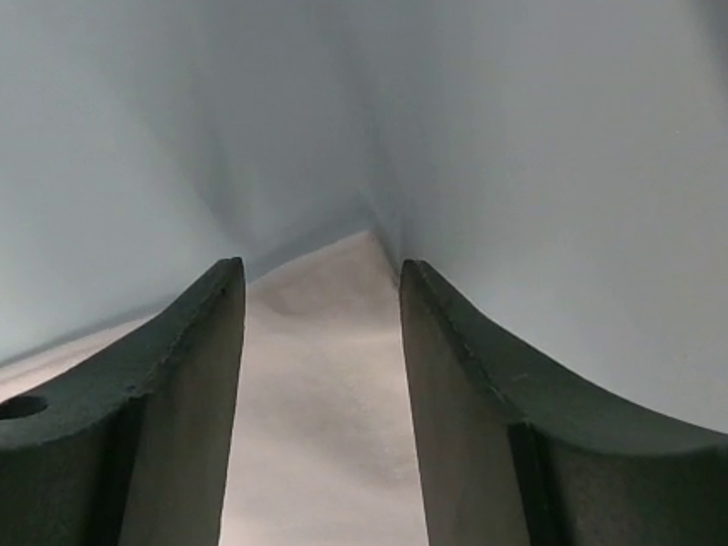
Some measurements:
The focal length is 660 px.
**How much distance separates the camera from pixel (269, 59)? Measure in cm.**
15.7 cm

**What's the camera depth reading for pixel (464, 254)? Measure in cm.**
17.0 cm

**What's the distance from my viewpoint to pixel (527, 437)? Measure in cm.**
7.1 cm

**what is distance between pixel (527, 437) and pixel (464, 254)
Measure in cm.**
10.2 cm

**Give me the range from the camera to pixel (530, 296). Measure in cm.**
17.2 cm

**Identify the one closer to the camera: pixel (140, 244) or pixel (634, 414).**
Pixel (634, 414)

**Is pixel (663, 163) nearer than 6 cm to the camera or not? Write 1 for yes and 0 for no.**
0

